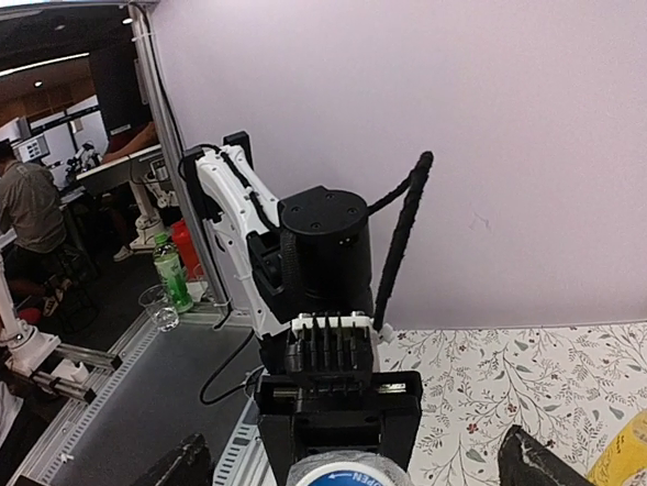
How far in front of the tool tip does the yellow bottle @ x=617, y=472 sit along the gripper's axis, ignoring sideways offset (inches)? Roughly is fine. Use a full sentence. The fingertips would come level with the yellow bottle @ x=617, y=472 after a forward move of 4 in.
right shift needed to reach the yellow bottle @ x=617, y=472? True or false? true
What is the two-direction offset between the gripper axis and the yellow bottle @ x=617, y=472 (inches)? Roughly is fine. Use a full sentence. To center the yellow bottle @ x=617, y=472 on the tool axis, the gripper moves 11 in to the right and 10 in down.
